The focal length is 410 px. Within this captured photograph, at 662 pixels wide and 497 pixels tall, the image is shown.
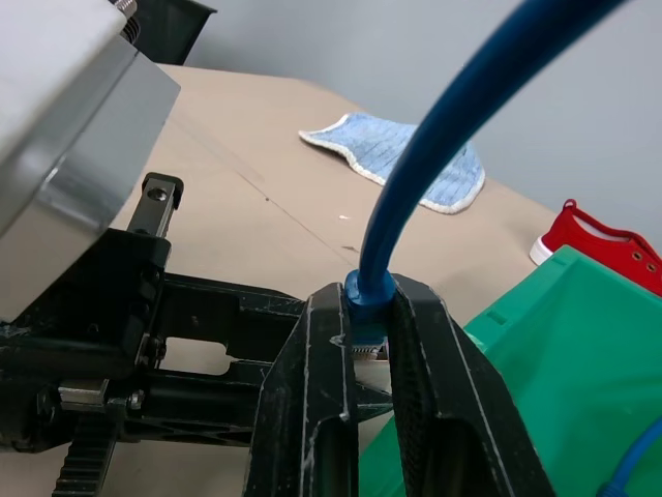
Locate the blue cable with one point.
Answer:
[433, 166]

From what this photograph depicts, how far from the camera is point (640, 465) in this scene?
7.38 inches

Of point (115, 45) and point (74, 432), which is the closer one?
point (115, 45)

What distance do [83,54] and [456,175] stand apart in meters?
0.46

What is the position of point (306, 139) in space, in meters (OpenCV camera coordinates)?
(-0.022, -0.128, 0.481)

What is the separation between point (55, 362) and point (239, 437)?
5.1 centimetres

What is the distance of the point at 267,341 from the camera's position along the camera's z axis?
12.6 cm

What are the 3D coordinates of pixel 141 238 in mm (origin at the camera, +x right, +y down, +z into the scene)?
(-50, -2, 110)

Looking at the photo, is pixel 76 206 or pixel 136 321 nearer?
pixel 76 206

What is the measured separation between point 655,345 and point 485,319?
0.11 m

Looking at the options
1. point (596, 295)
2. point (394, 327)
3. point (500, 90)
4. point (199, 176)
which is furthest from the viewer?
point (199, 176)

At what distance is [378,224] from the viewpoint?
69mm

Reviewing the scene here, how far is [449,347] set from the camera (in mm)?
68

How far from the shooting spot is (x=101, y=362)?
89mm

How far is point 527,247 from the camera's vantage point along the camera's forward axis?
409 millimetres

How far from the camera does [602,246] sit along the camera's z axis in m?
0.36

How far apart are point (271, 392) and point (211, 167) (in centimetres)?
32.3

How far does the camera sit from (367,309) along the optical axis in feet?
0.28
